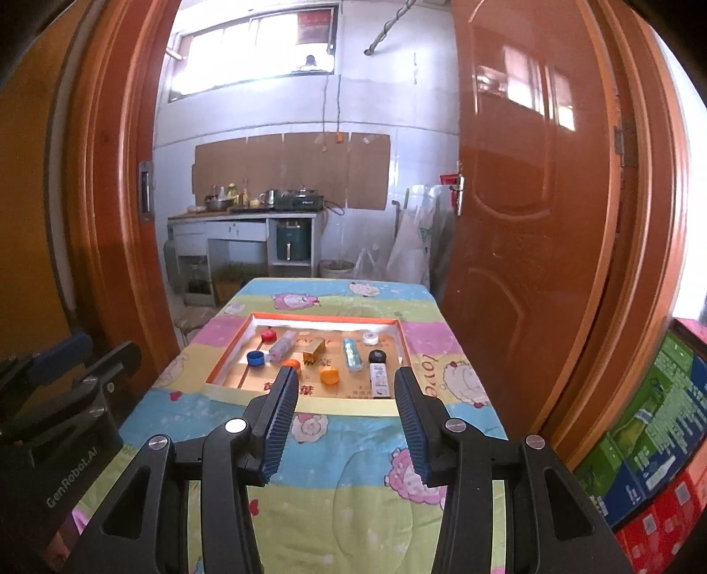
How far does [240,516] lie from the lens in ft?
0.143

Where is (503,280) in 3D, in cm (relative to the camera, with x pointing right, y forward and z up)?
(47.5, 74.6, 6.7)

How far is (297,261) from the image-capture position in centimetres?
195.7

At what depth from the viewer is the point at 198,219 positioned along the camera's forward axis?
1.725 m

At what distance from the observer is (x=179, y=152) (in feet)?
6.464

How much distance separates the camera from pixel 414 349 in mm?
497

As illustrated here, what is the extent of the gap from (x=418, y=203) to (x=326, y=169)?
81.8 centimetres

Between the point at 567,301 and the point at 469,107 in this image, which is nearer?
the point at 567,301

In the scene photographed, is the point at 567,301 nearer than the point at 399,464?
No

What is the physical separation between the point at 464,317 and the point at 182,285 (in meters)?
2.140

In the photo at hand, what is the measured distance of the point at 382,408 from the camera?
0.336 m

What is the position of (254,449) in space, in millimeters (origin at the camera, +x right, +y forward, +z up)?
(-28, 70, -44)

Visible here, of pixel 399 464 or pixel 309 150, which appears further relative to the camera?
pixel 309 150

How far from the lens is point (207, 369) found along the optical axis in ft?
1.331

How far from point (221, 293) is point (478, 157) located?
6.435 feet

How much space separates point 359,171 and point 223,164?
47.86 inches

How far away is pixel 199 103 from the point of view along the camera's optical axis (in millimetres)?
1773
